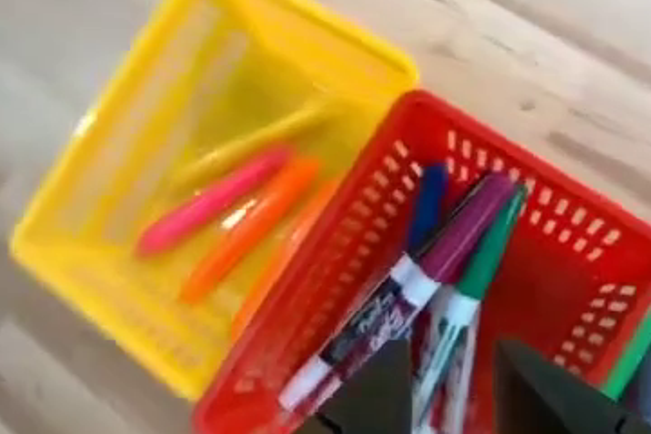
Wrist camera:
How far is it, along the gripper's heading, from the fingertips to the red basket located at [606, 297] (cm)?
Approximately 11.2 cm.
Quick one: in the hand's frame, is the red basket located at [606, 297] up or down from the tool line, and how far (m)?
Shift 0.038 m down.
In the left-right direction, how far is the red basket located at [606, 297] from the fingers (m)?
Roughly 0.069 m right.
